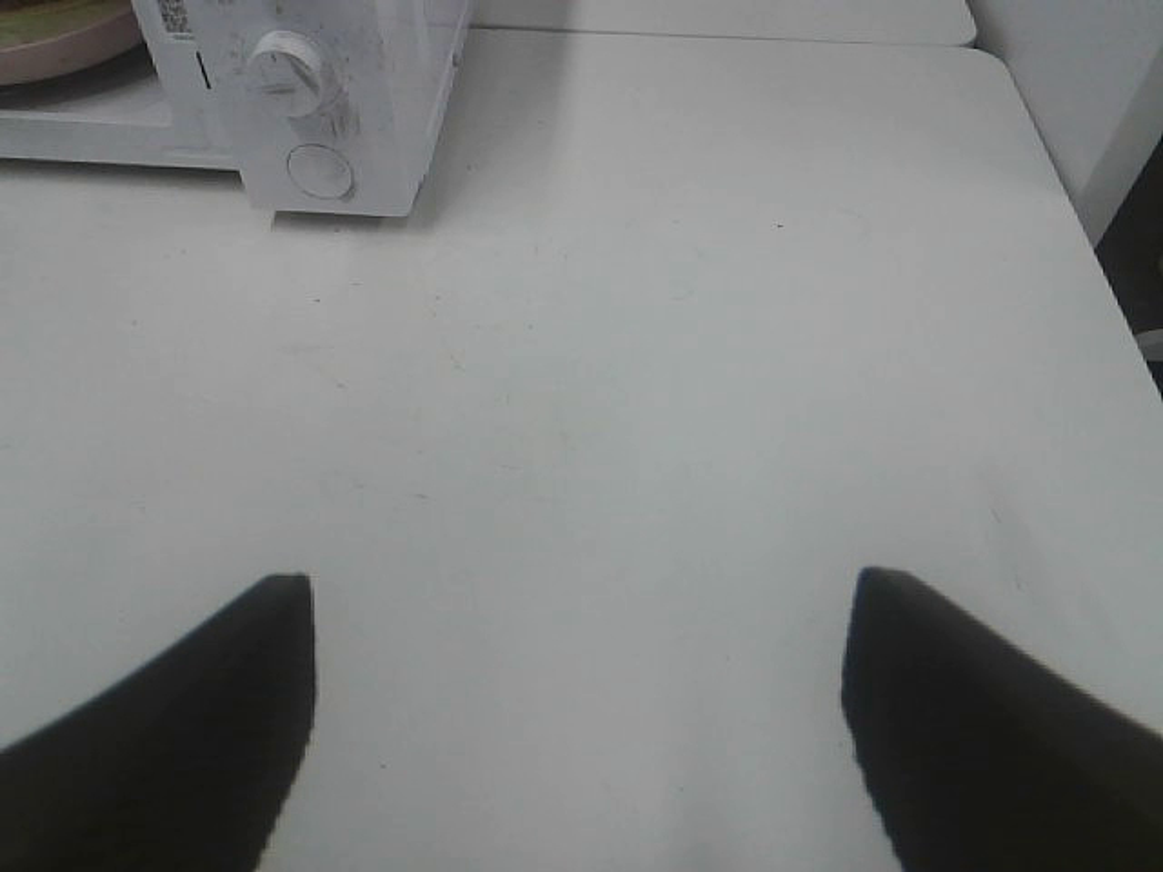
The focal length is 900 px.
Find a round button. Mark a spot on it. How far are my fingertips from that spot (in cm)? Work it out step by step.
Where the fingertips would meet: pixel (582, 637), depth ≈ 12.0 cm
Round button: pixel (320, 171), depth ≈ 50.1 cm
Ahead = object depth − fingertip depth = 50.1 − 12.0 = 38.1 cm
Right of the fingertips ≈ -14.3 cm
Down from the fingertips ≈ -15.8 cm
Total distance = √(ahead² + right² + down²) = √(38.1² + (-14.3)² + (-15.8)²) = 43.7 cm
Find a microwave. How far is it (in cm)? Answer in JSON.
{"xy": [317, 99], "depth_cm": 44.9}
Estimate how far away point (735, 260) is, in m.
0.530
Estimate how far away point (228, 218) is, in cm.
54.6
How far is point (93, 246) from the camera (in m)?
0.530
